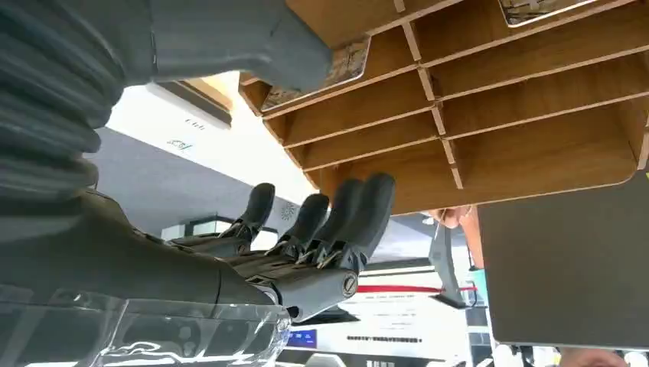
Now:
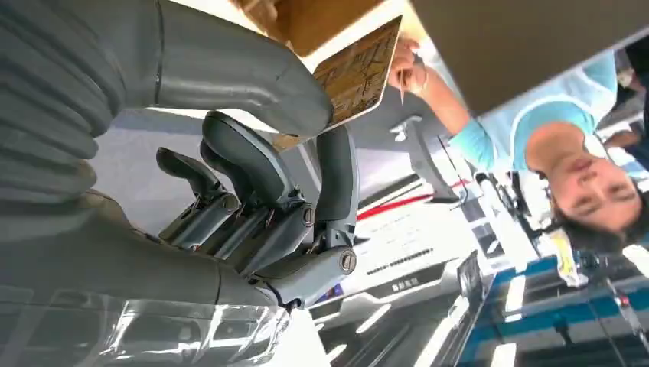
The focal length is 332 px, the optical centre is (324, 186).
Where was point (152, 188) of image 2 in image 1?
[182, 181]
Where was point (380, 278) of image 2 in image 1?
[358, 348]
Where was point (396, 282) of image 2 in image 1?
[372, 359]
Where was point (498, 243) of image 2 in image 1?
[491, 362]
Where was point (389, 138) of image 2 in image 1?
[418, 218]
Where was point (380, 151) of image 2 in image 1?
[405, 226]
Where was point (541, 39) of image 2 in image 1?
[591, 292]
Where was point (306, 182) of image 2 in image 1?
hidden
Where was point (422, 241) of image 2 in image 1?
[413, 329]
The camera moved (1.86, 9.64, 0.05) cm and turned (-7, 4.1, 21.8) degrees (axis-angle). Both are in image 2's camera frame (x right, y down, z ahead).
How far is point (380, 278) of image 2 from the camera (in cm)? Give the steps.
In image 1: (358, 348)
Lens distortion: small
With the camera's turn undone = (358, 348) rotated by (7, -4.1, -21.8) degrees = (381, 282)
Shift in y = 282 - 278 = 4 px, too small to triangulate
Depth ≈ 796.1 cm
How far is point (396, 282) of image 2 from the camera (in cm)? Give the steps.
In image 1: (372, 359)
Lens distortion: small
With the camera's turn undone = (372, 359) rotated by (7, -4.1, -21.8) degrees = (396, 286)
Shift in y = 286 - 282 = 4 px, too small to triangulate
Depth ≈ 779.7 cm
